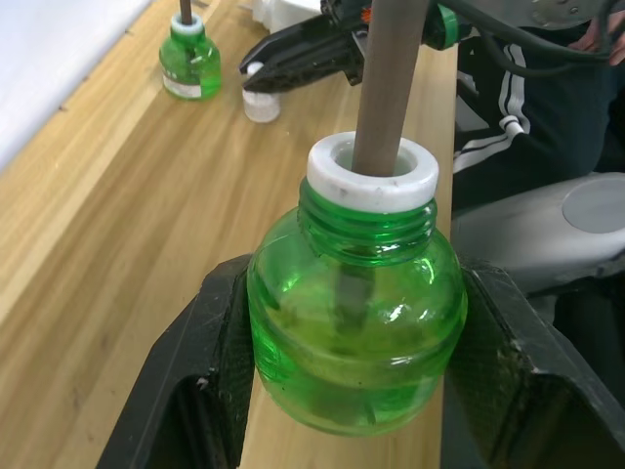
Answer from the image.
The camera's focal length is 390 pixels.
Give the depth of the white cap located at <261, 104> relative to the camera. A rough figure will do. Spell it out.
Two hundred eighty-six millimetres.
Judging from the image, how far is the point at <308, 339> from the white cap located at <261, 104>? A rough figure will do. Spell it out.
Two hundred forty-nine millimetres.
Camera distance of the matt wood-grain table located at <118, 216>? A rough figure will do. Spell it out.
Two hundred forty-nine millimetres.
